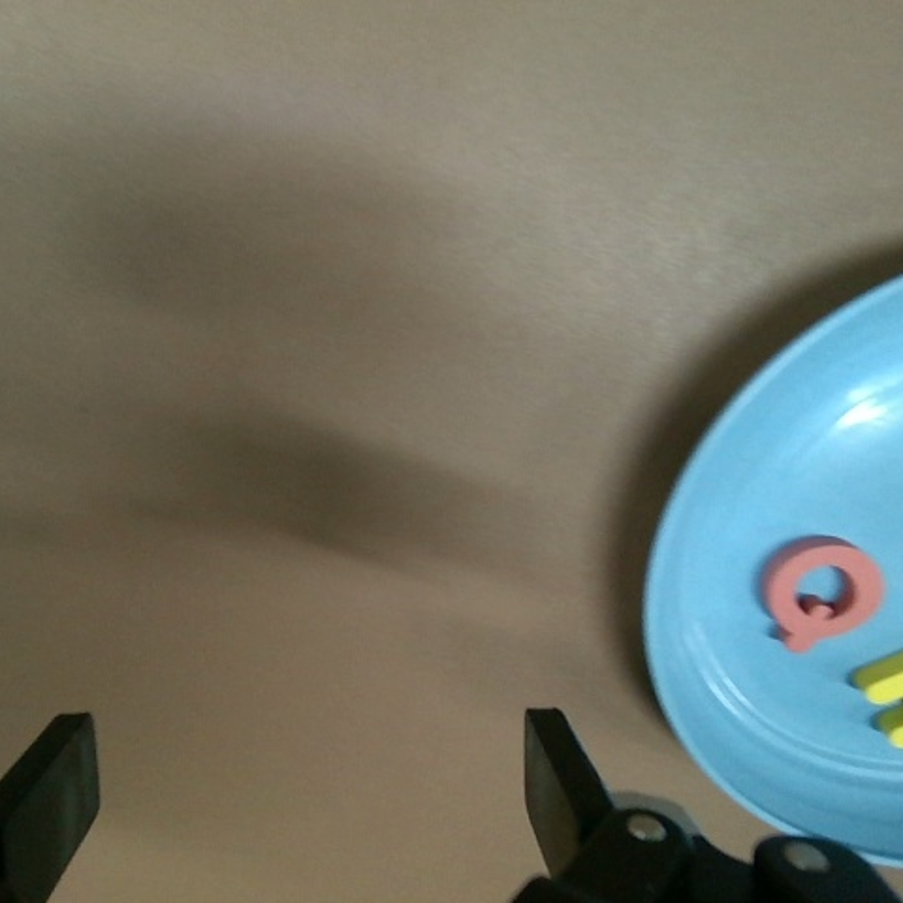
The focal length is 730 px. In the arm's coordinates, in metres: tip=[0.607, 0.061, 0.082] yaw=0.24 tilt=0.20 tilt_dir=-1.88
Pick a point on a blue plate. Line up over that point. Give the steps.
Blue plate: pixel (732, 623)
Where the gripper would land: (351, 558)
Offset right in the picture ~ 0.124 m
Offset up in the picture ~ -0.016 m
Picture right, in the arm's axes = (cos(yaw), sin(yaw)) = (cos(0.24), sin(0.24)) = (0.971, 0.238)
Picture up, in the arm's axes = (-sin(yaw), cos(yaw)) = (-0.238, 0.971)
Move = offset right * picture right + offset up * picture up = 0.124 * (0.971, 0.238) + (-0.016) * (-0.238, 0.971) = (0.124, 0.014) m
Target = tip + move = (0.607, 0.061) + (0.124, 0.014) = (0.731, 0.075) m
Length of the move = sqrt(0.124**2 + 0.014**2) = 0.125 m
Already lined up (within 0.02 m)? 0.125 >= 0.02, so no
